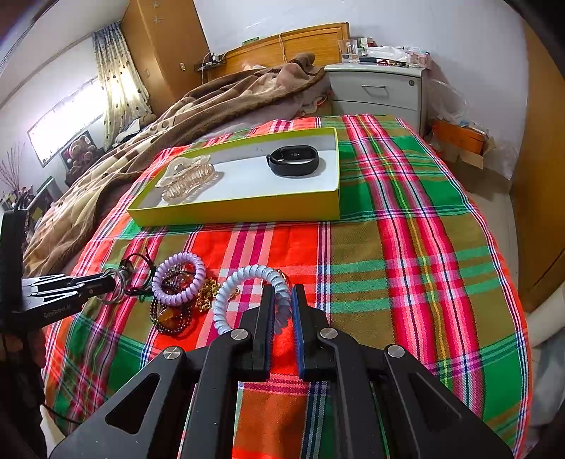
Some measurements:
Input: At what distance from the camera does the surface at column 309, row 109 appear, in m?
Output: 0.790
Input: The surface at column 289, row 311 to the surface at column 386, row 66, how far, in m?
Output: 0.915
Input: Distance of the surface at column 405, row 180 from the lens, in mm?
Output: 208
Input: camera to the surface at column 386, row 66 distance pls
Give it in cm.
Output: 56.2
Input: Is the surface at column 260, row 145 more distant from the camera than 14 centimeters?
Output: yep
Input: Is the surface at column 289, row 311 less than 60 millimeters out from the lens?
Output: nope
